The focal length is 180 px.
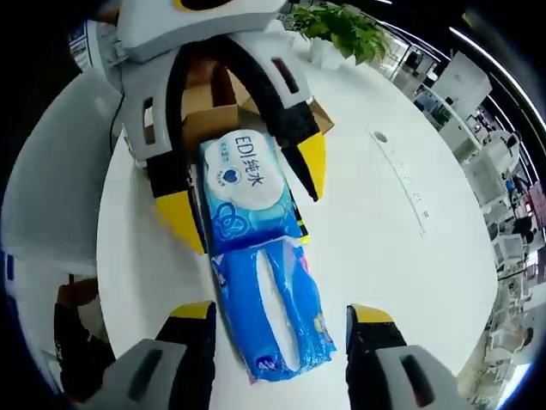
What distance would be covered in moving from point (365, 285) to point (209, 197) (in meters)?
0.22

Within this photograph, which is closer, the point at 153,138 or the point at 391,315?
the point at 153,138

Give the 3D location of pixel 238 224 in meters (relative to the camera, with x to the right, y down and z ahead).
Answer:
(-0.032, 0.018, 0.163)

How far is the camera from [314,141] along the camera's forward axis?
10.8cm

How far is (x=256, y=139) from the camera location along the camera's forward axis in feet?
0.67

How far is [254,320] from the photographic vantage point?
12.5cm

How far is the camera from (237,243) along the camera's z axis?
0.16 metres

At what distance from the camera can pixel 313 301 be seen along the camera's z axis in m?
0.14

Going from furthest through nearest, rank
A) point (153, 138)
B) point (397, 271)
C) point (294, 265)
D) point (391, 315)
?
point (397, 271) → point (391, 315) → point (294, 265) → point (153, 138)

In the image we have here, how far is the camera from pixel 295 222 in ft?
0.62

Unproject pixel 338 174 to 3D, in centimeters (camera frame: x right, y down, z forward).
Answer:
(10.7, -5.1, 28.2)

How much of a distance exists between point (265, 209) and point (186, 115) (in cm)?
14.9

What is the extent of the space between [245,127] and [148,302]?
0.854 ft

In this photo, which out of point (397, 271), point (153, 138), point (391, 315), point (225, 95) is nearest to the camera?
point (153, 138)

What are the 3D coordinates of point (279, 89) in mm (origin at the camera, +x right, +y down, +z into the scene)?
(3, -68, 91)

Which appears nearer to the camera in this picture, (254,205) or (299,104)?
(299,104)

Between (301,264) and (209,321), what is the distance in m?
0.10

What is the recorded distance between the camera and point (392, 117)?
451 mm

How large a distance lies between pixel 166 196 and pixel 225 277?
0.300ft

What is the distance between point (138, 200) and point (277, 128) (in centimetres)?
23.3

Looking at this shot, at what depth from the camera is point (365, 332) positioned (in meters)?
0.06

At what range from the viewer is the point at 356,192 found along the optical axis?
0.27 metres

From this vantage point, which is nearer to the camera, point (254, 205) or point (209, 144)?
point (254, 205)
